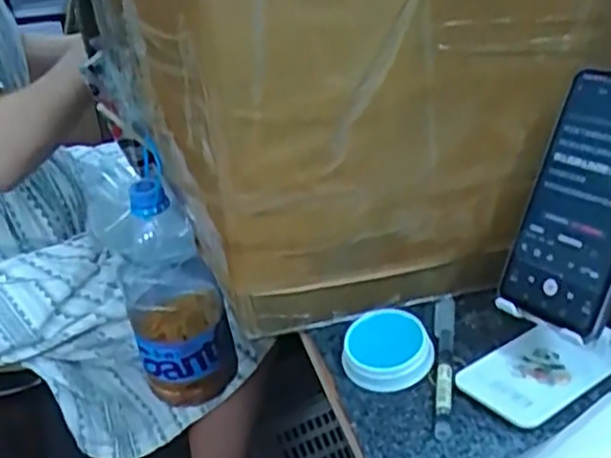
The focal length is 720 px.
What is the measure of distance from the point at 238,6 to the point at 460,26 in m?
0.157

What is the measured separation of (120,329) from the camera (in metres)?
0.954

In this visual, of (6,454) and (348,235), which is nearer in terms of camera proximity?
(348,235)

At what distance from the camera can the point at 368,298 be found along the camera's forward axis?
1.794 feet

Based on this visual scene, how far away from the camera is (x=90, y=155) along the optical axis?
125.5cm

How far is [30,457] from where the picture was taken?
105.2 centimetres

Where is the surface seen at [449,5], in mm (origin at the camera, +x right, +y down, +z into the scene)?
(90, -140, 450)

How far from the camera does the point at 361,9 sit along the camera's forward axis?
48.8cm

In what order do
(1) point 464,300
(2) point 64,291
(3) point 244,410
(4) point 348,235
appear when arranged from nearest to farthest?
(4) point 348,235
(1) point 464,300
(2) point 64,291
(3) point 244,410

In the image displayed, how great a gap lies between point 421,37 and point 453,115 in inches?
2.55

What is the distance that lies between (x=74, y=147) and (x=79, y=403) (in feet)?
1.591

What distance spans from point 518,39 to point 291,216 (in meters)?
0.197

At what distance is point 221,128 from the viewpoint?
0.496m

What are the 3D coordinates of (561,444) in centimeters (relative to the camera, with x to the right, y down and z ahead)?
(13.9, 11.8, 39.1)

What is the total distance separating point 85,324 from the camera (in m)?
0.944

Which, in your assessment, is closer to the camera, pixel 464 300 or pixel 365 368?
pixel 365 368

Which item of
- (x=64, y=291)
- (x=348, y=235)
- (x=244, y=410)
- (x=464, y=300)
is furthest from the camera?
(x=244, y=410)

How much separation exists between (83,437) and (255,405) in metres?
0.281

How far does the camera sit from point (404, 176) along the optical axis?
1.648ft

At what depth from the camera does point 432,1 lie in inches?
17.33

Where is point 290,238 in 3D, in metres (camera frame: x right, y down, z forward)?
(-0.010, 0.007, 0.517)

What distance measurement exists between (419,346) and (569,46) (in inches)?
8.88

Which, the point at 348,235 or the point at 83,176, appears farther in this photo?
the point at 83,176
